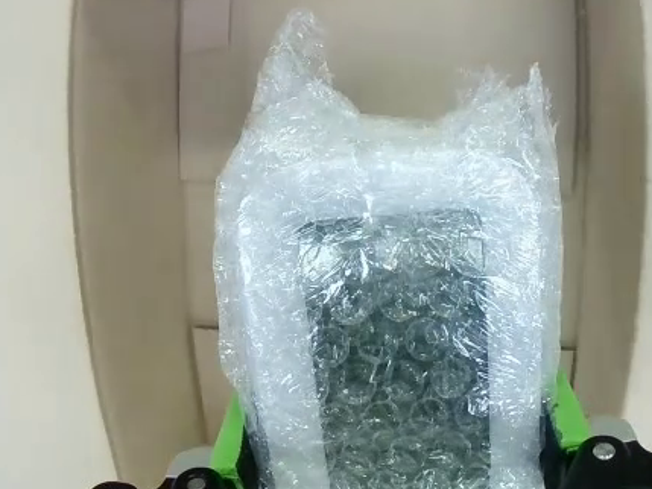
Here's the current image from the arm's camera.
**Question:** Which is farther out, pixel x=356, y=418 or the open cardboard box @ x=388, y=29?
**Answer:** The more distant is the open cardboard box @ x=388, y=29.

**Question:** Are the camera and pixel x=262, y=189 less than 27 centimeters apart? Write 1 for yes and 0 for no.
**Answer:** 1

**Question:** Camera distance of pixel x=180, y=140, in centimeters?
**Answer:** That's 34.1 centimeters.

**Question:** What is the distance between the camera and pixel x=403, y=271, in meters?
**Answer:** It's about 0.113 meters away.

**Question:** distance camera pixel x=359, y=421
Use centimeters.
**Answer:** Close to 11.9 centimeters.

